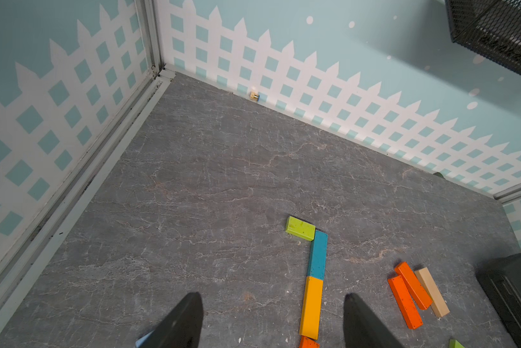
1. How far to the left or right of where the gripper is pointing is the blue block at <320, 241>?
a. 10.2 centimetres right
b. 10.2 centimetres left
a. 10.2 centimetres right
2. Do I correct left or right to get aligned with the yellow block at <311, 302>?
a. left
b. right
b. right
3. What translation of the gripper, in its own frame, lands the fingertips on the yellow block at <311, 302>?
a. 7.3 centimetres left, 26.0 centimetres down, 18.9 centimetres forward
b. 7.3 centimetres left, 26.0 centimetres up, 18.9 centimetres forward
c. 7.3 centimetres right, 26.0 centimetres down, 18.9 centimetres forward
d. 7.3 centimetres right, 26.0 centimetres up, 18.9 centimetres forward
c. 7.3 centimetres right, 26.0 centimetres down, 18.9 centimetres forward
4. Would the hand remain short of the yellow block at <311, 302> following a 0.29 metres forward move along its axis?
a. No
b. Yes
a. No
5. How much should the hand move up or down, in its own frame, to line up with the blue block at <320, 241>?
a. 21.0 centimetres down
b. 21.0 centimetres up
a. 21.0 centimetres down
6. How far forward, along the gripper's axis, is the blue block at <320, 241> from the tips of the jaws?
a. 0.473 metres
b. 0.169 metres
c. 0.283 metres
c. 0.283 metres
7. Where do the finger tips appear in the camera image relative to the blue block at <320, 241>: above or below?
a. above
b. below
b. below
